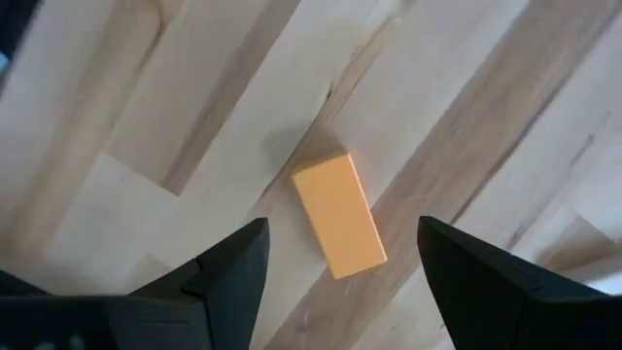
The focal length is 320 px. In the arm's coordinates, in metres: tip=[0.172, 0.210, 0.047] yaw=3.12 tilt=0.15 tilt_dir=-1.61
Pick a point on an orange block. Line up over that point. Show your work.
Orange block: pixel (327, 183)
Going straight down, the gripper lands at: (337, 191)
Error right in the image ≈ -0.005 m
Error up in the image ≈ 0.005 m
Image right, in the arm's axes = (cos(yaw), sin(yaw)) = (cos(3.12), sin(3.12)) = (-1.000, 0.022)
Image up, in the arm's axes = (-sin(yaw), cos(yaw)) = (-0.022, -1.000)
Move = error right × image right + error up × image up = -0.005 × (-1.000, 0.022) + 0.005 × (-0.022, -1.000) = (0.005, -0.005) m
Target = tip + move = (0.172, 0.210) + (0.005, -0.005) = (0.177, 0.205) m
Distance to move = √(0.005² + (-0.005)²) = 0.007 m
Lined up already (within 0.02 m)? 0.007 < 0.02, so yes
